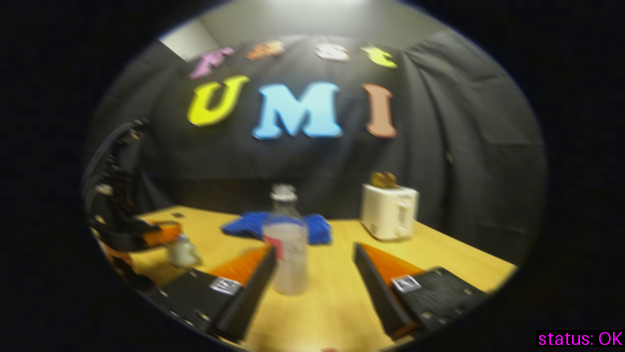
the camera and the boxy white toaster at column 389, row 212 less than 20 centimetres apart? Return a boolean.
false
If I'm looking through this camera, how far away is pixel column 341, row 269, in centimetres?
Roughly 26.2 centimetres.
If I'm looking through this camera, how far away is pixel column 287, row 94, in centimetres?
I'd say 59.2 centimetres.
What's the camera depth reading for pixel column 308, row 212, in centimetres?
About 62.8 centimetres from the camera.
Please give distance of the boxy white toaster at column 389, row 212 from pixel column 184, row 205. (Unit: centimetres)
Straight line: 94.9 centimetres.
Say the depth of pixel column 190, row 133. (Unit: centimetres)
58.9 centimetres, roughly.
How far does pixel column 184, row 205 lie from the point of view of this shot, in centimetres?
Approximately 62.9 centimetres.
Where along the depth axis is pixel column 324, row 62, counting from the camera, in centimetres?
Close to 58.0 centimetres.
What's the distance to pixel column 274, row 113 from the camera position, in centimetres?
Roughly 59.7 centimetres from the viewpoint.
